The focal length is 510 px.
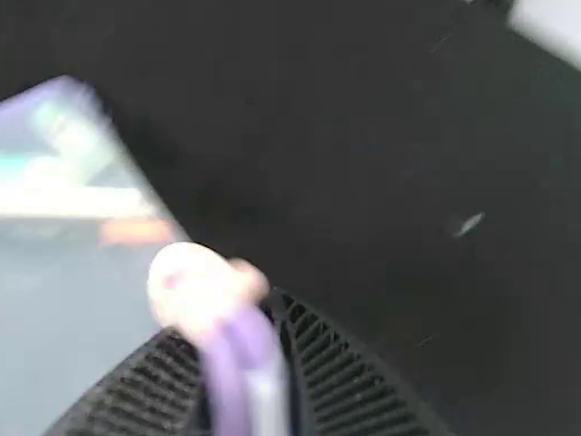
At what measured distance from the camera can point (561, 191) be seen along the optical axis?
40.2cm

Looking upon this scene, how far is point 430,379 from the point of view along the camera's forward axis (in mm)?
351

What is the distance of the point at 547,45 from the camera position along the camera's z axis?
0.407m

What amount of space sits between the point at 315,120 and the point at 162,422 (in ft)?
0.922

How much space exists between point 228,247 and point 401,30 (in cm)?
20.0

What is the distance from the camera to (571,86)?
41.2cm

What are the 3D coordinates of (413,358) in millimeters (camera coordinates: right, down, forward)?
(84, 95, 350)

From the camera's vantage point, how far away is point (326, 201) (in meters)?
0.345

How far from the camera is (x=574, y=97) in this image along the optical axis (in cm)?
41.2

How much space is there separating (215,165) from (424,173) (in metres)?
0.149

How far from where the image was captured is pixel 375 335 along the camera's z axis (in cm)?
34.4

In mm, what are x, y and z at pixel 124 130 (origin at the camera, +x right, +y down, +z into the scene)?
(-101, -53, 312)

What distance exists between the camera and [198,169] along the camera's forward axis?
1.060ft

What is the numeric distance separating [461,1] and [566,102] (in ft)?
0.384
